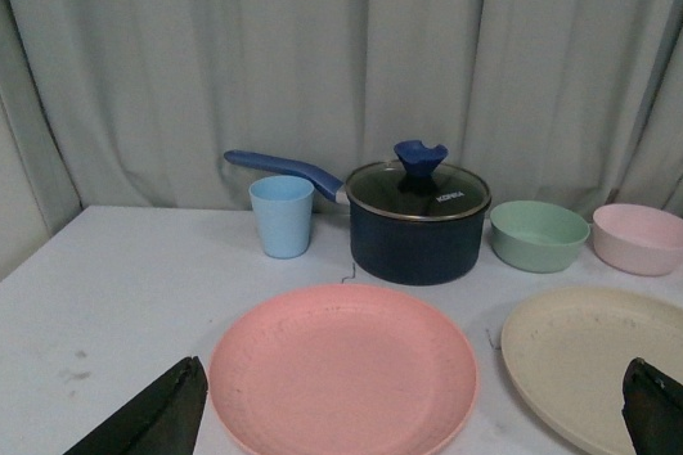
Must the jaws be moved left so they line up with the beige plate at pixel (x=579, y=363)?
No.
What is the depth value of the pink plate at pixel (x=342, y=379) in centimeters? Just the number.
45.3
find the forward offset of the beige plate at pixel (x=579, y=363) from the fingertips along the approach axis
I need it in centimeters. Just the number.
28.1
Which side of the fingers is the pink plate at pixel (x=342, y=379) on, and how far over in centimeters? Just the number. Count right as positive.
-2.1
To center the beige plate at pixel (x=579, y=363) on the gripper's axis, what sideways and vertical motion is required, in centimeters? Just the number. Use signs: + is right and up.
19.7, -25.4
